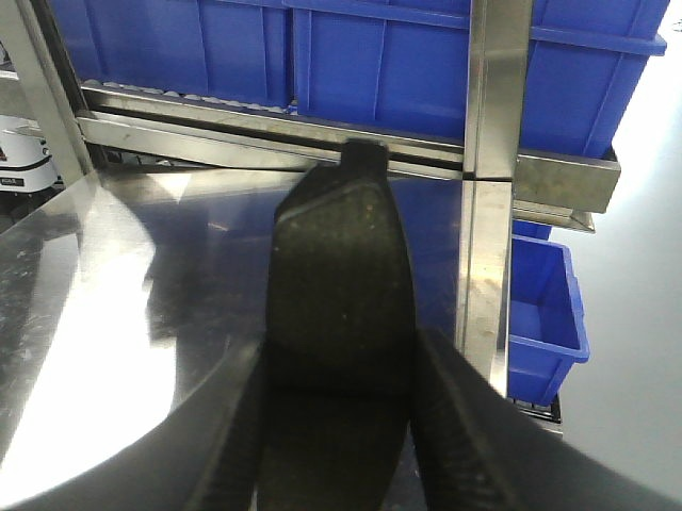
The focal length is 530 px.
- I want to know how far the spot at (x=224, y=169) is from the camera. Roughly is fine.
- about 76 cm
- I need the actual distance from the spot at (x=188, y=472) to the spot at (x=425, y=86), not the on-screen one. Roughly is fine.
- about 70 cm
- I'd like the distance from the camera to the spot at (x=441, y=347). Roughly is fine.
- about 11 cm
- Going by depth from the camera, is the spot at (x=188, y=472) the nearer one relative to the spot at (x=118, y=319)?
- yes
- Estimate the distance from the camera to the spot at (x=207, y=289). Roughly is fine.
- about 53 cm
